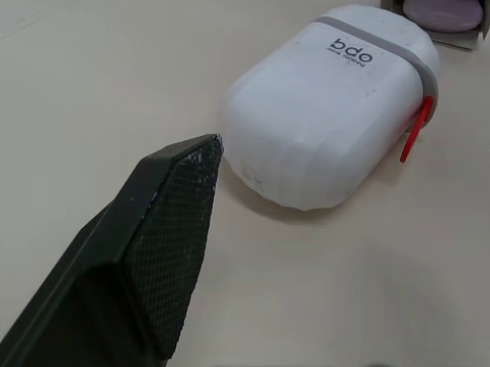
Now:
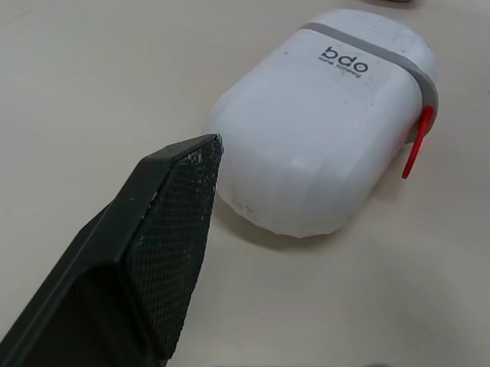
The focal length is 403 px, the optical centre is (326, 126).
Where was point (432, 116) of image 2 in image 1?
[432, 105]
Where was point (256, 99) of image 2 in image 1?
[267, 83]
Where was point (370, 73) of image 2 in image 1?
[374, 63]
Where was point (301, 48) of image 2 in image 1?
[311, 39]
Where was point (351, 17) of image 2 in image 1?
[361, 13]
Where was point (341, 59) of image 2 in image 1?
[347, 50]
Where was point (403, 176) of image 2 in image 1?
[401, 159]
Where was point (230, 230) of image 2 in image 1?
[240, 201]
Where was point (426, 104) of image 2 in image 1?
[426, 94]
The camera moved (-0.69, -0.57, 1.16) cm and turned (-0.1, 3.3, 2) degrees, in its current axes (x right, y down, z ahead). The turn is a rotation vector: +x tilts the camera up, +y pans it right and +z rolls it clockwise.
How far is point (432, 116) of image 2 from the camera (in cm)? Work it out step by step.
In image 1: (432, 105)
Lens distortion: small
Corrected for the turn = (432, 105) rotated by (0.1, -3.3, -2) degrees = (407, 101)
Shift in x = 407 - 432 = -25 px
Pixels from centre = 407 - 326 = 81 px
Depth = (focal length * move right - pixels from centre * move ahead) / shift = (403 * (-0.69) - 81 * 1.16) / (-25) = (-278.07 - 93.96) / (-25) = -372.03 / (-25) = 14.9 cm
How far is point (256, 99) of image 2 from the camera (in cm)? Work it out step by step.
In image 1: (267, 83)
Lens distortion: small
Corrected for the turn = (267, 83) rotated by (0.1, -3.3, -2) degrees = (242, 84)
Shift in y = 84 - 99 = -15 px
Pixels from centre = 84 - 126 = -42 px
Depth = (focal length * move down - pixels from centre * move ahead) / shift = (403 * (-0.57) - (-42) * 1.16) / (-15) = (-229.71 - (-48.72)) / (-15) = -180.99 / (-15) = 12.1 cm
